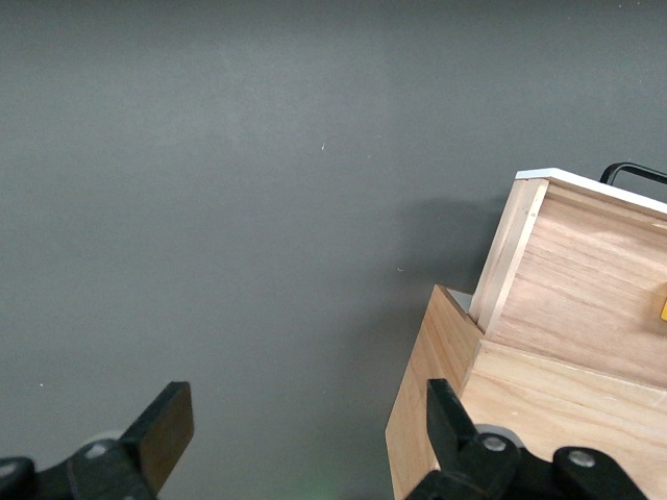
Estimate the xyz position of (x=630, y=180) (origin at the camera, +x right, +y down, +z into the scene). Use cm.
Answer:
(40.6, -10.2, 55.4)

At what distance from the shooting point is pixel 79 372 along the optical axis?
0.640 meters

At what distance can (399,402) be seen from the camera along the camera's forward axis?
1.987 ft

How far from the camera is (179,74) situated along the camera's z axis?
21.27 inches

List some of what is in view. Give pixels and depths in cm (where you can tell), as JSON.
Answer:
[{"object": "box", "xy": [500, 417], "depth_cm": 40.0}, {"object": "block", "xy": [664, 306]}]

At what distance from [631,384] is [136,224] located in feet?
2.084

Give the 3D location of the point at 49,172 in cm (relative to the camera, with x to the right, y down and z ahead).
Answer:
(-41.1, -11.8, 57.3)

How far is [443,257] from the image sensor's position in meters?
0.584

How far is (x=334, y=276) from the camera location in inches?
23.40

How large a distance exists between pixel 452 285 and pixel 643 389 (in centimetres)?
25.4

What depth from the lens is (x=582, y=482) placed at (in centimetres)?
8.9

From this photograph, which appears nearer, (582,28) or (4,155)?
(582,28)

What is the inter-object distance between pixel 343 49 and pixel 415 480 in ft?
1.768

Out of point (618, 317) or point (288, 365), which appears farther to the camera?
point (288, 365)

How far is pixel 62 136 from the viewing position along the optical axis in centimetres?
56.2

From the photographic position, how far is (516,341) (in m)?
0.475

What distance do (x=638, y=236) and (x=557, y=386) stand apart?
201mm

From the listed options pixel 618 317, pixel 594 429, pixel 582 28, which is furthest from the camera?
pixel 582 28
